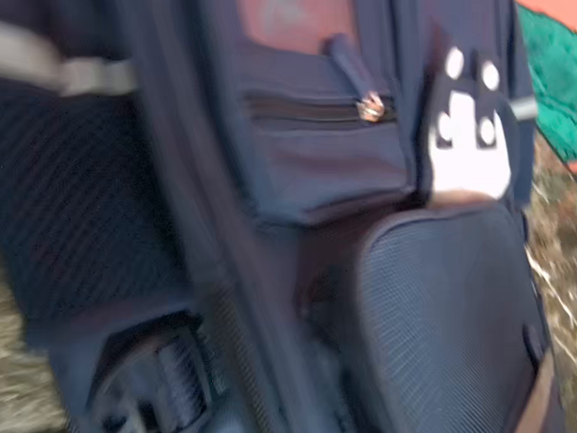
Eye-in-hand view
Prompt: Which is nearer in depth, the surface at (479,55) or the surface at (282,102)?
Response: The surface at (282,102)

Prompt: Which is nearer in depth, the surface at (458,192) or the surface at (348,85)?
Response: The surface at (348,85)

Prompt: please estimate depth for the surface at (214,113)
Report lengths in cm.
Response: 13.2 centimeters

